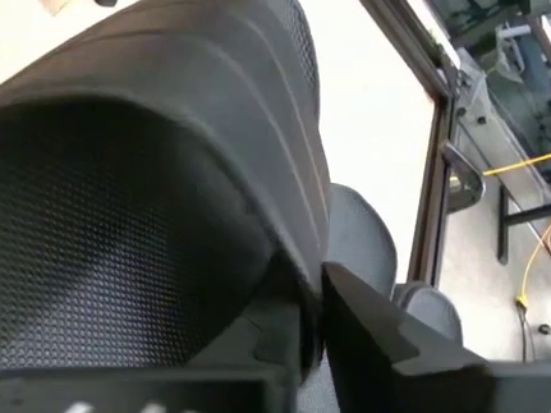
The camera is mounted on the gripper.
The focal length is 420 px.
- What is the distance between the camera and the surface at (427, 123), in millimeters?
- about 517 millimeters
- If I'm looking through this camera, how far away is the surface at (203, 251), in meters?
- about 0.140 meters
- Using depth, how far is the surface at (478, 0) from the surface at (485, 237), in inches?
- about 67.0 inches
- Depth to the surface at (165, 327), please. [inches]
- about 5.3 inches
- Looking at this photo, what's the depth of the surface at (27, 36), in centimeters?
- about 20.6 centimeters
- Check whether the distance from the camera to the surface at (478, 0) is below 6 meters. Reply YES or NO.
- YES
